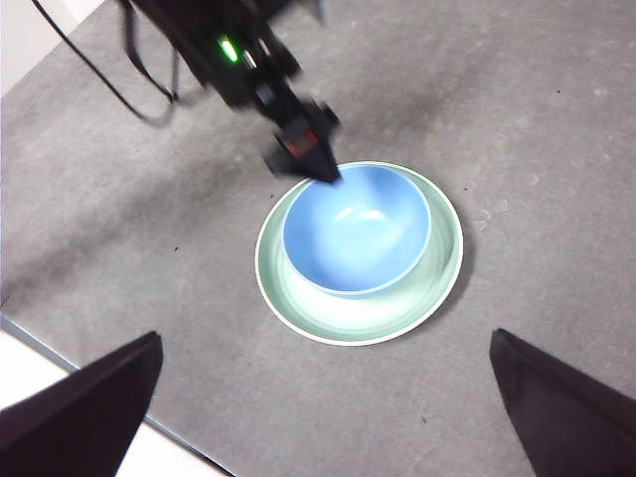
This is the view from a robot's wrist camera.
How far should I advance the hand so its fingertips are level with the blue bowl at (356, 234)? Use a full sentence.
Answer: Depth-wise, along the approach, the blue bowl at (356, 234) lies in front of the fingers by 0.329 m.
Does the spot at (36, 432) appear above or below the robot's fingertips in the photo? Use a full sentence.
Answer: In the photo, the spot at (36, 432) is below the robot's fingertips.
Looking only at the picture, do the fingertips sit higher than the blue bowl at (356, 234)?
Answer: No.
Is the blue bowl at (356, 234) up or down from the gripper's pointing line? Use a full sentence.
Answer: To aim directly at the blue bowl at (356, 234), the end effector must shift, in its own frame, down.
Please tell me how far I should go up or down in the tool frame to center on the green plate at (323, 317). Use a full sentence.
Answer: The TCP, moving up or down in the tool frame to center on the green plate at (323, 317), needs to go 0.153 m down.
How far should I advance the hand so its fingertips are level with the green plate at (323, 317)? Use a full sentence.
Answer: Depth-wise, along the approach, the green plate at (323, 317) lies in front of the fingers by 0.264 m.
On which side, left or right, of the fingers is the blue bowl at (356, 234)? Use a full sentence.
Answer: To line up with the blue bowl at (356, 234), the gripper must shift right.
